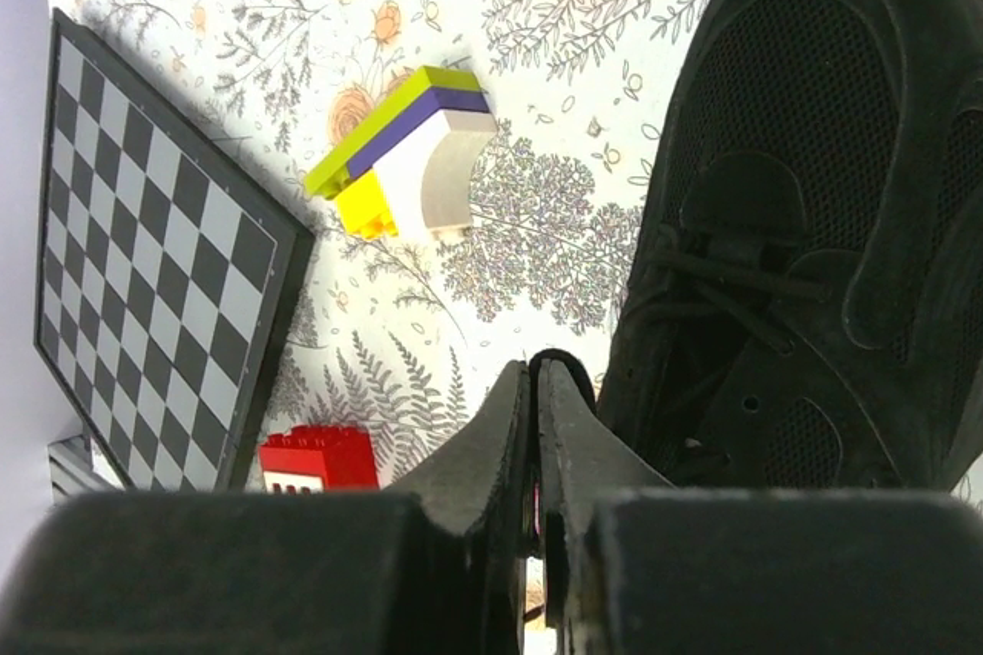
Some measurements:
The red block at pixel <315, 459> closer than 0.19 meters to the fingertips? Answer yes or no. no
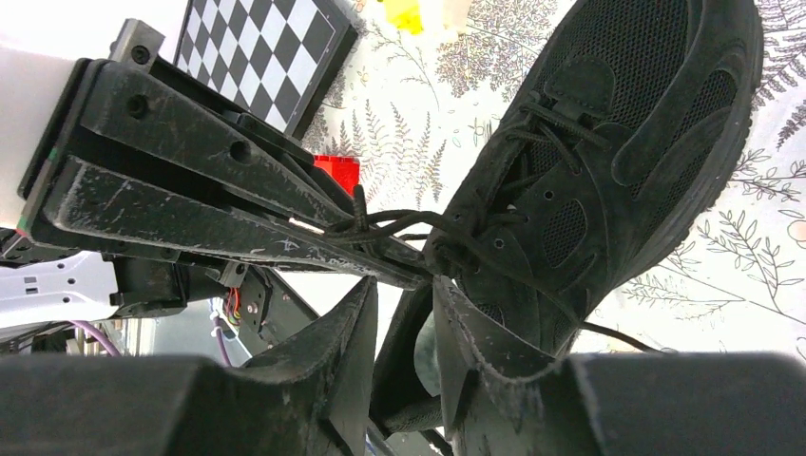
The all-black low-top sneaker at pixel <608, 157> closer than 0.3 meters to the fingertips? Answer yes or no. yes
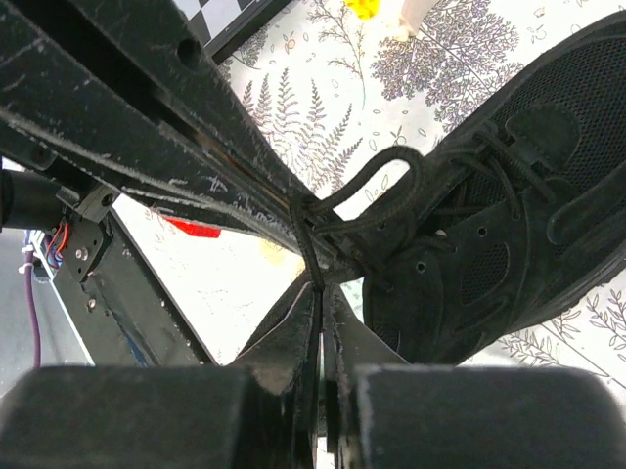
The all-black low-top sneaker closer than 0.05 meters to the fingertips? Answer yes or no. no
